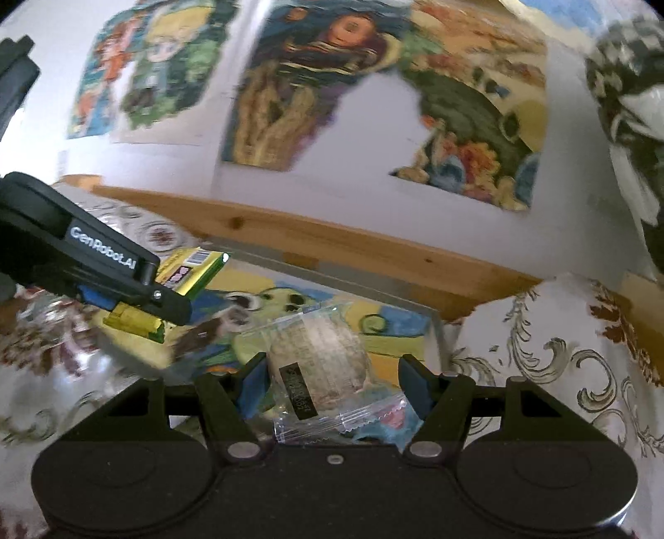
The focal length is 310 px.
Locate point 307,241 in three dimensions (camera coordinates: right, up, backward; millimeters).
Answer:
(-40, 65, -442)

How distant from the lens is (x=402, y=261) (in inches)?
16.74

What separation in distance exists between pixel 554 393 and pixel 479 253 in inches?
11.50

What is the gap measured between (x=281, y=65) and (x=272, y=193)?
0.237 metres

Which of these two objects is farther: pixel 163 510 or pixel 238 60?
pixel 238 60

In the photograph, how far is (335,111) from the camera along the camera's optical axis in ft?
1.465

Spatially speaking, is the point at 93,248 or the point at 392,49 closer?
the point at 93,248

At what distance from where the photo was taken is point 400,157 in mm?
452

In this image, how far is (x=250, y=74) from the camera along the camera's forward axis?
44.2cm

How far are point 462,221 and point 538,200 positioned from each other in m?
0.147

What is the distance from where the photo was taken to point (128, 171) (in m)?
0.526

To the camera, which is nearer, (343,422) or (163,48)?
(343,422)

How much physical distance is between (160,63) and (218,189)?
1.149 feet

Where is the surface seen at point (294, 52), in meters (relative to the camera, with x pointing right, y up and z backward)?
(-0.070, 0.405, -0.423)

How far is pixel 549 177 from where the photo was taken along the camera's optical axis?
41.1 cm

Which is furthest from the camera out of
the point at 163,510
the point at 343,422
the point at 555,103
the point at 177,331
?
the point at 555,103

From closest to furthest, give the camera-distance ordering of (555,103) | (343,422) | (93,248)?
(93,248), (343,422), (555,103)

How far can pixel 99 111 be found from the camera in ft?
1.645

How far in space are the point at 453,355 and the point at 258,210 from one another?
33.6cm

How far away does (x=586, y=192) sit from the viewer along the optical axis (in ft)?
1.313

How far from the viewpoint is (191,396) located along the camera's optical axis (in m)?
0.081

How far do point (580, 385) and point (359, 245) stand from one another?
329 mm

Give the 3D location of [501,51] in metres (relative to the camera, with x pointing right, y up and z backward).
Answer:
(0.288, 0.407, -0.363)
